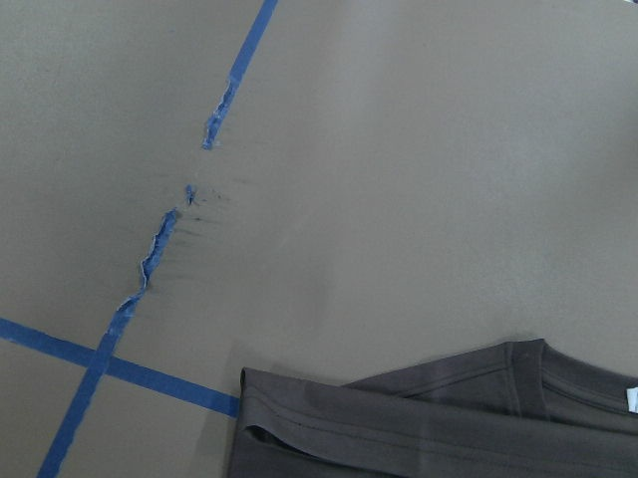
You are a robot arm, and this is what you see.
Q1. Camera distance of the surface at <8, 126>? Answer in millimetres. Reply in plain English.
A1. Estimated at 300 millimeters.

Q2. Find how much deeper the surface at <433, 29> is than the surface at <529, 418> in this image. Answer in millimetres. Reply in plain English.
A2. Estimated 91 millimeters.

Q3. How much distance lies between the surface at <395, 394> and the surface at <256, 238>, point to point? Answer in millimetres. Reply in plain English.
A3. Looks like 126 millimeters.

Q4. Is the surface at <395, 394> nearer the camera than the surface at <600, 100> is? (Y/N)
A4. Y

